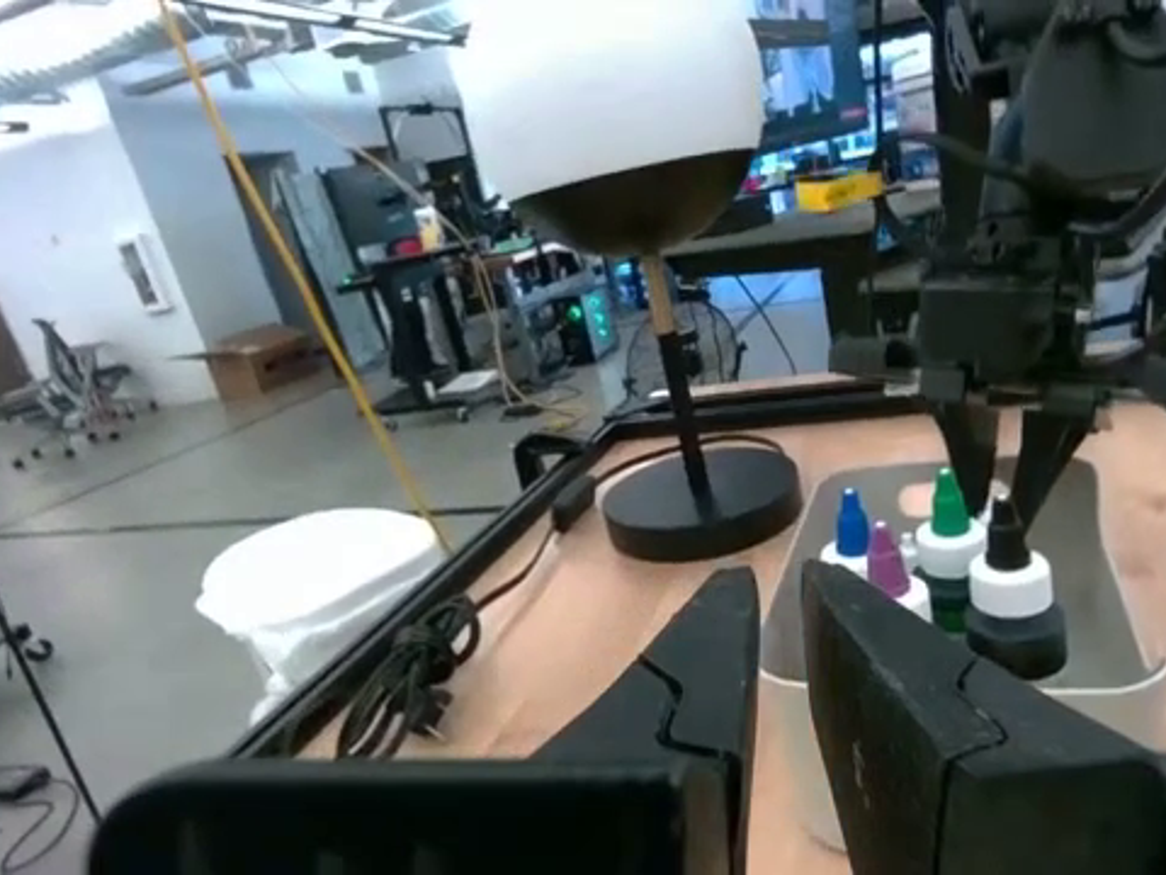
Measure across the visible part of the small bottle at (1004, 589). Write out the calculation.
Physical size ≈ 2.8 cm
Edge pixels: (970, 589), (1053, 589)
Size in the image = 1053 − 970 = 83 px
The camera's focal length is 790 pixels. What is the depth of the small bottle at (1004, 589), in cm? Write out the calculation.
Depth = focal length × physical size / size in the image = 790 × 2.8 / 83 = 26.7 cm
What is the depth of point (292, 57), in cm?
457.5
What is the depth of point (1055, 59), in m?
0.29
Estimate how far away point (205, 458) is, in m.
4.36
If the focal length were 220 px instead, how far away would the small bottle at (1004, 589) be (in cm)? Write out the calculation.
Depth = focal length × physical size / size in the image = 220 × 2.8 / 83 = 7.4 cm
